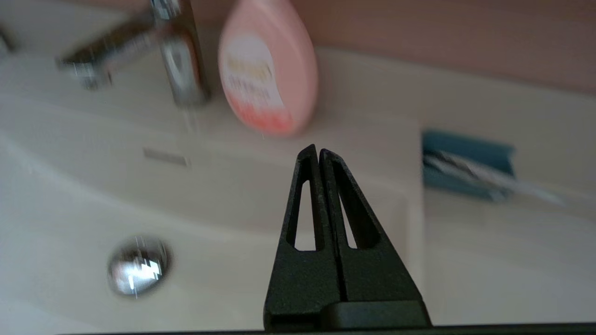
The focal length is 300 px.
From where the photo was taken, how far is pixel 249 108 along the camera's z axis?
0.322m

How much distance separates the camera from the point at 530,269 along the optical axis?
313 millimetres

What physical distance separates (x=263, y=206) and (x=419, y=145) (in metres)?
0.196

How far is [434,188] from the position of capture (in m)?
0.372

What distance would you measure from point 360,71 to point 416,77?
63 mm

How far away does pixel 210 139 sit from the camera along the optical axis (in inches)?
13.48

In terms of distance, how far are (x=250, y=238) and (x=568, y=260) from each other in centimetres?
35.6

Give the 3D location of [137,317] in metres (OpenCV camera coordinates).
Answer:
(-0.177, 0.161, 0.322)

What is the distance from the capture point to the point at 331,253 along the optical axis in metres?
0.079

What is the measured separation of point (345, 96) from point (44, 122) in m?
0.410

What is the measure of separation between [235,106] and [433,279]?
10.97 inches

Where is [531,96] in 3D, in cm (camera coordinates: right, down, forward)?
(24.6, -7.7, 31.4)

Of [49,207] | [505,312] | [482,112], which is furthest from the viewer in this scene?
[49,207]

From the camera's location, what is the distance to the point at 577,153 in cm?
34.2

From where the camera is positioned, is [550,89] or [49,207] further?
[49,207]

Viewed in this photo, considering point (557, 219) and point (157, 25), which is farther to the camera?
point (557, 219)

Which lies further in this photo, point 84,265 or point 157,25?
point 84,265

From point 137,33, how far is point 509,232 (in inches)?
17.46

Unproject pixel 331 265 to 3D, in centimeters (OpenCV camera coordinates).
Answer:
(0.8, 2.5, 7.6)

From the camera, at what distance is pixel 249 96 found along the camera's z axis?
31.1 cm

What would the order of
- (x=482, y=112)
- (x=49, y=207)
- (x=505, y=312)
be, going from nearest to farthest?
(x=505, y=312)
(x=482, y=112)
(x=49, y=207)

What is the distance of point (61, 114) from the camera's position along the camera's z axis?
0.393m

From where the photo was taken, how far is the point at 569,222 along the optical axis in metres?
0.352
